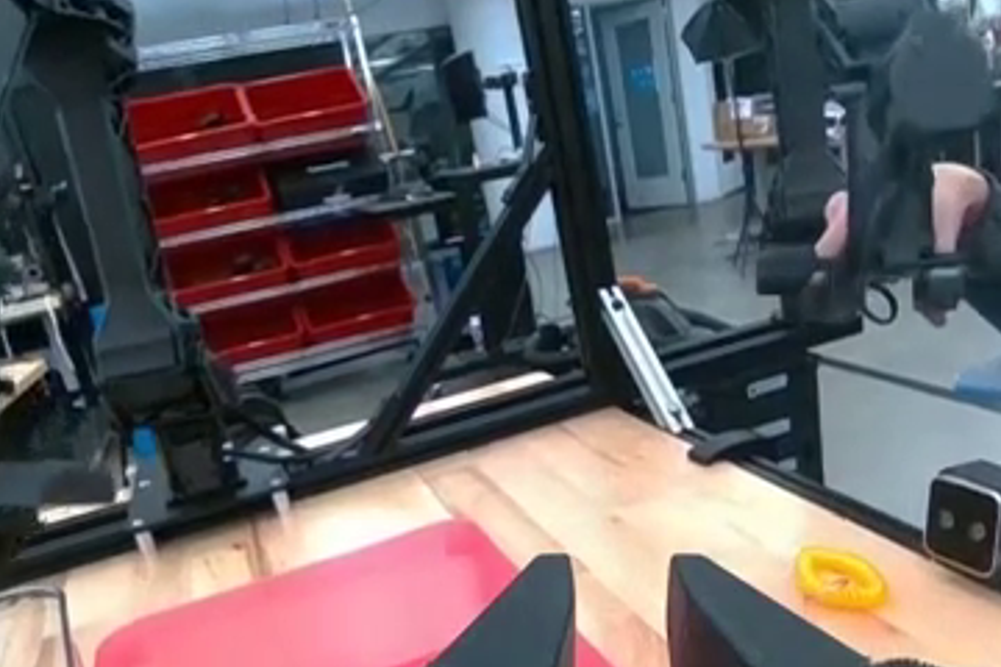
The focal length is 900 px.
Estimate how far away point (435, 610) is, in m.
0.484
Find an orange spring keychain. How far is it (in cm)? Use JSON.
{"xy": [841, 579], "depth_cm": 47.6}
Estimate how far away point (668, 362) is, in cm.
85.5
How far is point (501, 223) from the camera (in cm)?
75.9
